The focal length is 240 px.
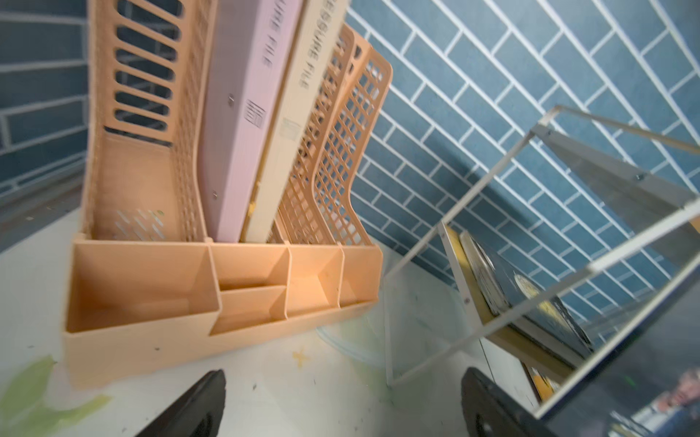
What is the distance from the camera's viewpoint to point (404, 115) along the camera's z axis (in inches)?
18.52

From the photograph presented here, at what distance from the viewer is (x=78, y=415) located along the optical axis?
0.18 metres

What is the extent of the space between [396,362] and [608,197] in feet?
1.08

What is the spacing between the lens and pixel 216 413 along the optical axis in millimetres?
82

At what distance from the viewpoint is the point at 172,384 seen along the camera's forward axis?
0.22m

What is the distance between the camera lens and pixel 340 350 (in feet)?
1.13

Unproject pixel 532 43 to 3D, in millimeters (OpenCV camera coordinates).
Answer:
(305, -284, 396)

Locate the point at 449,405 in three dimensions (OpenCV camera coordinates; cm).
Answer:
(16.9, 25.8, 38.8)

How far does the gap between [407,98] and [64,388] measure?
54.7 centimetres

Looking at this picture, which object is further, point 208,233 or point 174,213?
point 174,213

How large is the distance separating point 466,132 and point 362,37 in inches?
9.97

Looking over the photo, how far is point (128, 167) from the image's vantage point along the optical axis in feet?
1.12

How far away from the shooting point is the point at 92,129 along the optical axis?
0.734 ft

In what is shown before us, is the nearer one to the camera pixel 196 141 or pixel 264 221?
pixel 264 221

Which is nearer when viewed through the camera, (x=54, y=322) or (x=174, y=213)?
(x=54, y=322)

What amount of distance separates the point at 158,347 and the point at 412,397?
13.03 inches

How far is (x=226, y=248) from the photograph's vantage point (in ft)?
0.75
